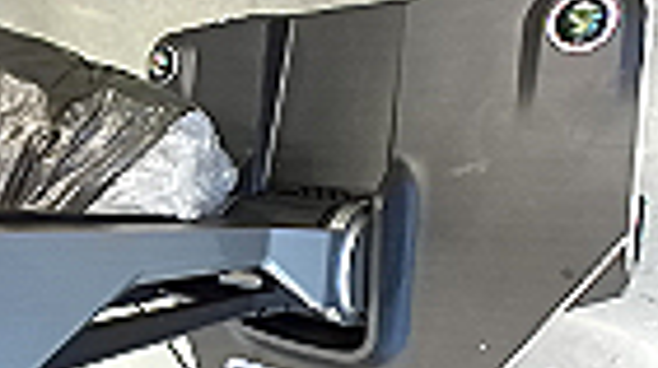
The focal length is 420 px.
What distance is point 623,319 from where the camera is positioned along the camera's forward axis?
1.944 feet

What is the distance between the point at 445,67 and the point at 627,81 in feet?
0.529

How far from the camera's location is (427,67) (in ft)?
1.449

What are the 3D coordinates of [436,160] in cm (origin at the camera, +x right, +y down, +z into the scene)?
(11.0, -2.4, 42.9)

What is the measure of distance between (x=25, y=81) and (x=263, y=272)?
0.744ft

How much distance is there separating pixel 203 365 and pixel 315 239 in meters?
0.347

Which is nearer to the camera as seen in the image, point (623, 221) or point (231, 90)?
point (623, 221)

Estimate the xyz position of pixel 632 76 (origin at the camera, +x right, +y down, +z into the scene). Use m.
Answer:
(0.261, -0.093, 0.352)

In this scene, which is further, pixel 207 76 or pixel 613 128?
pixel 207 76

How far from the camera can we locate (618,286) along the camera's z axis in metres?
0.382

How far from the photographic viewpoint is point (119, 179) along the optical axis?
0.324 metres

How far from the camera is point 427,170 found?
0.432 m

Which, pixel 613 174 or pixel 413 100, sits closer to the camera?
pixel 613 174

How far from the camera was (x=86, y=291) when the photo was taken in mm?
211

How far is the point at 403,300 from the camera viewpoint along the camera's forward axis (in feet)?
1.388

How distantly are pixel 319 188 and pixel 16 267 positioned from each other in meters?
0.367

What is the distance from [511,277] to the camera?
39.0 cm
